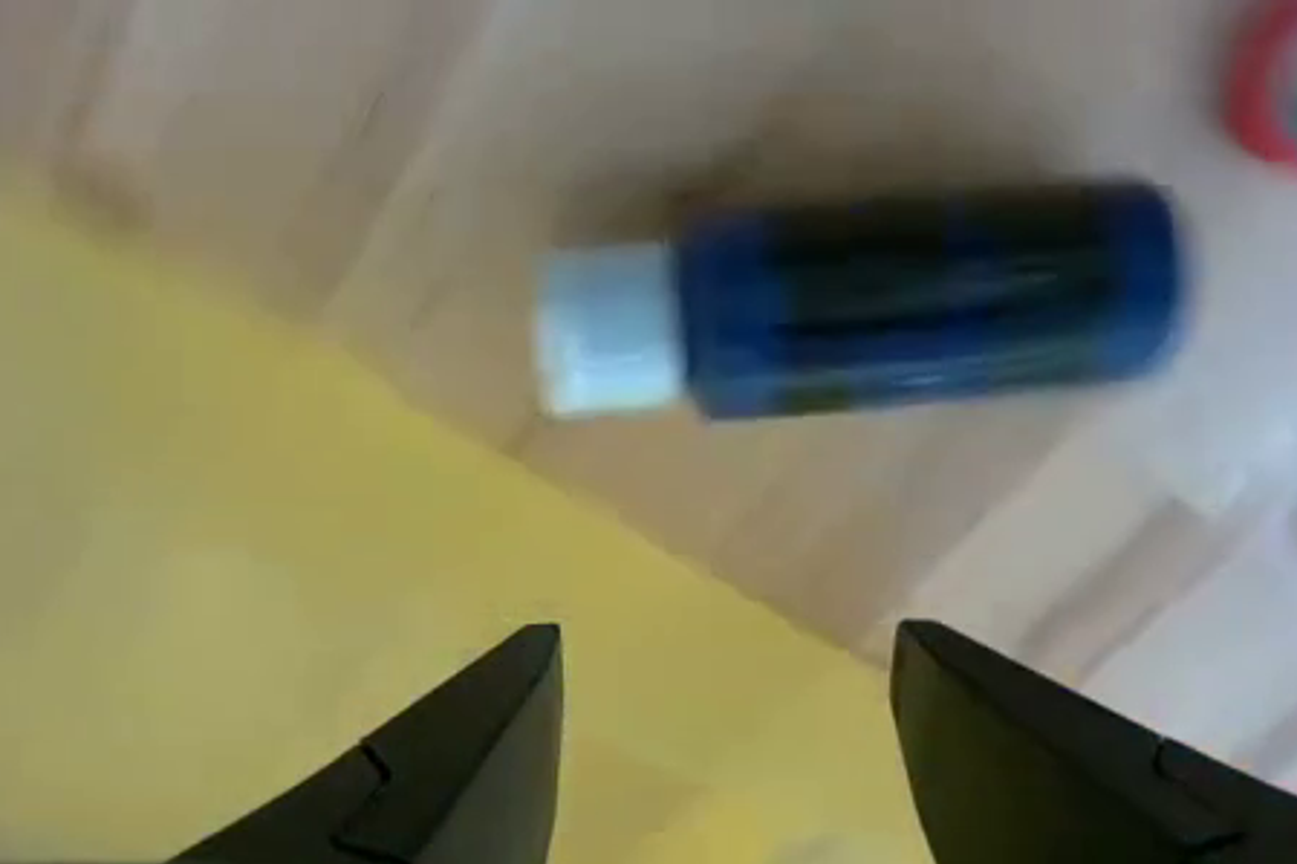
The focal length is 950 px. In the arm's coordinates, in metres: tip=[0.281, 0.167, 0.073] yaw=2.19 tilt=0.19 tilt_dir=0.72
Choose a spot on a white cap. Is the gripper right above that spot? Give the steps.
White cap: pixel (610, 330)
Where the gripper would land: (707, 387)
Gap right in the picture ~ -0.017 m
Gap up in the picture ~ 0.022 m
Picture right, in the arm's axes = (cos(yaw), sin(yaw)) = (cos(2.19), sin(2.19)) = (-0.580, 0.814)
Picture up, in the arm's axes = (-sin(yaw), cos(yaw)) = (-0.814, -0.580)
Move = gap right * picture right + gap up * picture up = -0.017 * (-0.580, 0.814) + 0.022 * (-0.814, -0.580) = (-0.008, -0.027) m
New position = tip + move = (0.281, 0.167) + (-0.008, -0.027) = (0.273, 0.140) m
Distance to move = sqrt((-0.008)**2 + (-0.027)**2) = 0.028 m
Lined up (within 0.02 m)? 0.028 >= 0.02, so no
